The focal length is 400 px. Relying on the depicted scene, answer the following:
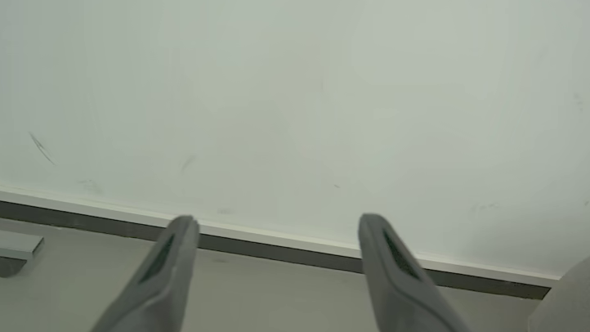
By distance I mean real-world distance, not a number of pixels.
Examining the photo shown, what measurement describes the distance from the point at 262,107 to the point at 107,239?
1.376ft

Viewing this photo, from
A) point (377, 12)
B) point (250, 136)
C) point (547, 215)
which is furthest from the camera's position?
point (547, 215)

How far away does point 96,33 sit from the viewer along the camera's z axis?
61.1 centimetres

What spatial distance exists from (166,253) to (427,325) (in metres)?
0.060

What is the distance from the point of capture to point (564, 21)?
630 millimetres

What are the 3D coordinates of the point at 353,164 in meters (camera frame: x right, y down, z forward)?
(0.106, -0.001, 0.736)

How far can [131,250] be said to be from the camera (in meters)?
0.765

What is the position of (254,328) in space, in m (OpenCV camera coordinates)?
(-0.070, 0.284, 0.674)

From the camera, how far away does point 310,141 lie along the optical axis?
71.0cm

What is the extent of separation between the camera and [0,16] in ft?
1.941

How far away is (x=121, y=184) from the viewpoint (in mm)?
737

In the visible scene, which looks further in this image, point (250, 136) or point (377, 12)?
point (250, 136)

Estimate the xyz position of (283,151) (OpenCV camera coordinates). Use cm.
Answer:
(-2.0, -2.5, 71.8)

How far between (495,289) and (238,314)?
58.0cm

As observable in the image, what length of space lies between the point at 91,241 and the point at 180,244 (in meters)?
0.777

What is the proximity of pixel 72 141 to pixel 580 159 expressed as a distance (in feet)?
3.016

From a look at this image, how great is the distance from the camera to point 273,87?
2.175 feet

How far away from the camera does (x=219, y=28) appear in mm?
616

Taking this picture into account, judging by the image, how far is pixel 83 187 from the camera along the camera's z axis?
738 millimetres

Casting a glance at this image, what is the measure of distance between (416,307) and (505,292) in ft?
3.166

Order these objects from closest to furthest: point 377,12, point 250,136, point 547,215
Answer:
point 377,12, point 250,136, point 547,215

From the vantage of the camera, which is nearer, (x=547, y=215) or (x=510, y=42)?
(x=510, y=42)
